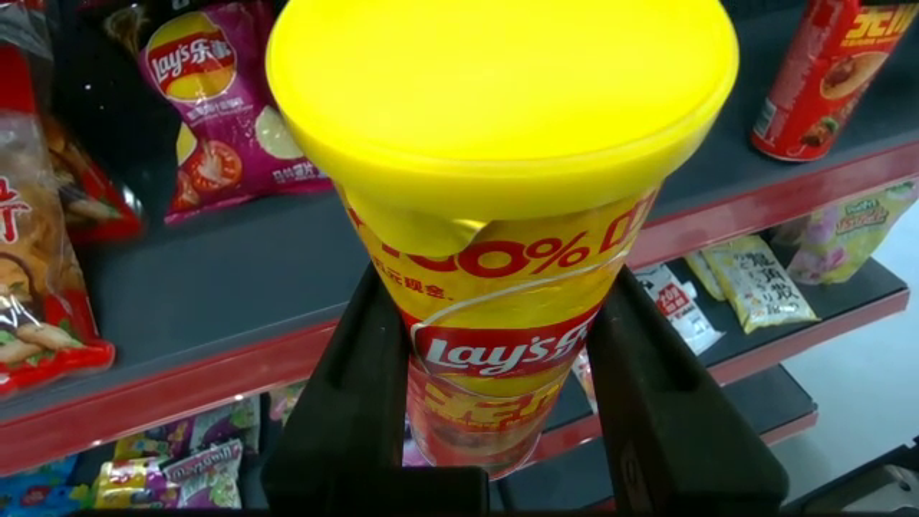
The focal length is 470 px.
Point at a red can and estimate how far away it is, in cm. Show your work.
Position in the image: (850, 30)
Endpoints: (791, 46), (862, 92)
Size in the image = √((862 - 791)² + (92 - 46)²) = 85 px
Real size ≈ 6.6 cm
Distance from the camera = focal length · real size / size in the image = 470 · 6.6 / 85 = 36.5 cm
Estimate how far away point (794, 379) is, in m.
1.122
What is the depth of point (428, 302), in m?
0.082
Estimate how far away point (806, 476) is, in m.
1.074
